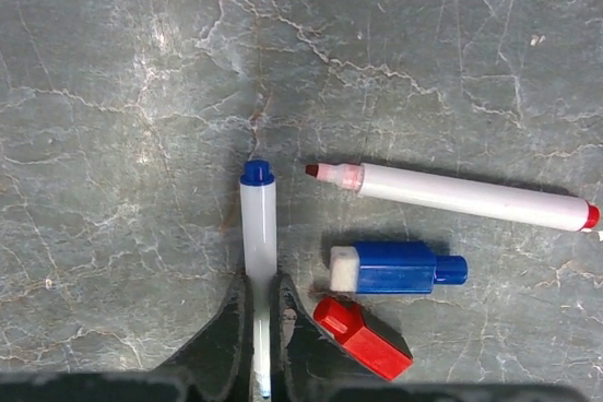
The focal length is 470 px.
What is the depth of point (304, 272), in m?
0.15
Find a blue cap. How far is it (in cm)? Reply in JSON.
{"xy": [258, 176], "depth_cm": 12.7}
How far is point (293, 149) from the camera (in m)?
0.13
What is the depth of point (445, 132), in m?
0.13
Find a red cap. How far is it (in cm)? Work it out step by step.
Location: (387, 361)
Edge pixels: (324, 300), (399, 374)
Apparent span = √((399 − 324)² + (374 − 300)²) = 105 px
Actual span ≈ 3.5 cm
Depth = focal length × actual span ÷ apparent span = 470 × 3.5 ÷ 105 = 15.7 cm
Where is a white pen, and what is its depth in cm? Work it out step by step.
Location: (512, 203)
Edge pixels: (306, 171), (599, 218)
Apparent span = √((599 − 306)² + (218 − 171)²) = 297 px
Actual span ≈ 8.6 cm
Depth = focal length × actual span ÷ apparent span = 470 × 8.6 ÷ 297 = 13.6 cm
